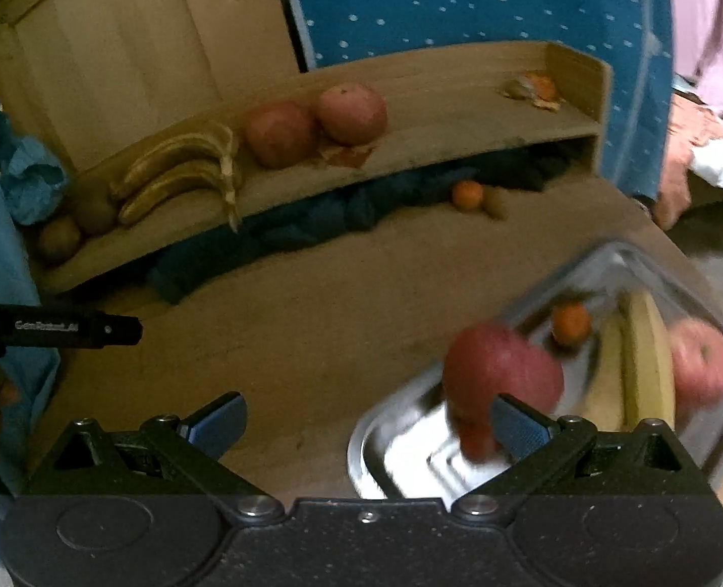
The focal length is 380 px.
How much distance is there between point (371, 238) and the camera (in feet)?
1.174

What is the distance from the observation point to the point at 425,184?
35.5 cm

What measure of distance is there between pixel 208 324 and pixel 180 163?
0.168 metres

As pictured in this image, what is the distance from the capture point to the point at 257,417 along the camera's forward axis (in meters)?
0.255

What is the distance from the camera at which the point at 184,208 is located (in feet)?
1.108

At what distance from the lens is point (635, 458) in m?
0.060

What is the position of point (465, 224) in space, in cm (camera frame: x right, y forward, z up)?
(9.9, 34.7, 6.6)

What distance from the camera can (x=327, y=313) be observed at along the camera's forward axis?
308 millimetres

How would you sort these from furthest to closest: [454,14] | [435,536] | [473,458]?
1. [454,14]
2. [473,458]
3. [435,536]

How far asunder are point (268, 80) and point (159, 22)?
142 millimetres

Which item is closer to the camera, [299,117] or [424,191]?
[299,117]

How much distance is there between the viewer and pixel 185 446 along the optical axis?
0.239ft

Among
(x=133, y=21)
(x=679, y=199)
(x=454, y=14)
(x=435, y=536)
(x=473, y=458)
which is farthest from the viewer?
(x=679, y=199)

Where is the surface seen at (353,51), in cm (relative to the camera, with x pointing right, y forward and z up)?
(-1.0, 34.0, 25.6)

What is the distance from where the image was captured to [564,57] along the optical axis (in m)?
0.325

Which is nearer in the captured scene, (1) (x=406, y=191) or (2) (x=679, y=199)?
(1) (x=406, y=191)

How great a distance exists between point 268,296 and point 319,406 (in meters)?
0.122

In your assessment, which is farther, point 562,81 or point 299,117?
point 562,81

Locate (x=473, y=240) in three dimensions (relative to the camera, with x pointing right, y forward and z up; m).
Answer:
(0.101, 0.330, 0.048)

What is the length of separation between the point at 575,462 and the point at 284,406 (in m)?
0.222

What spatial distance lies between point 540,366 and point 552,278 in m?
0.114

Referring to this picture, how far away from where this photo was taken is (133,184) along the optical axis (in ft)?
1.049

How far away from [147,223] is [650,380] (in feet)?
1.421
